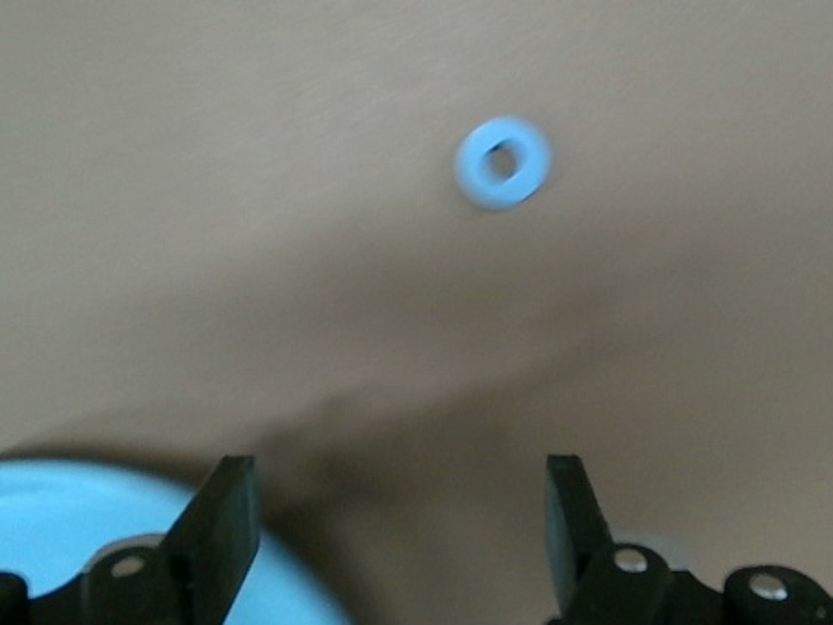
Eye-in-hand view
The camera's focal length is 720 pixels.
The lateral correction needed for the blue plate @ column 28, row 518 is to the left.
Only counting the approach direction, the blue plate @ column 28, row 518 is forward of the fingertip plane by 4.1 cm.
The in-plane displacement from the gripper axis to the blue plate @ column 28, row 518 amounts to 11.1 cm to the left and 3.0 cm down.
